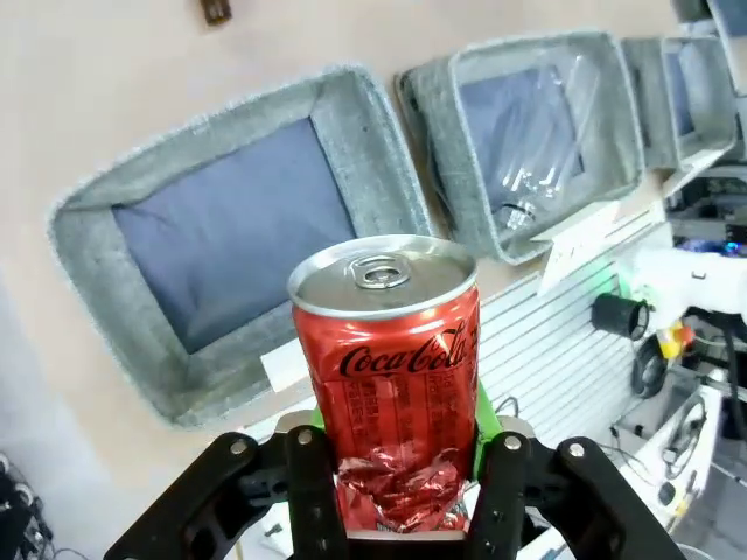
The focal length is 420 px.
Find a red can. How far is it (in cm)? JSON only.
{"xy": [388, 309], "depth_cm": 9.6}
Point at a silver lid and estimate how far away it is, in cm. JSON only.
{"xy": [385, 277], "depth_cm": 11.2}
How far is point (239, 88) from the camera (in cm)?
37.5
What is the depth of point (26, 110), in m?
0.298
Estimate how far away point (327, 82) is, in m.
0.317
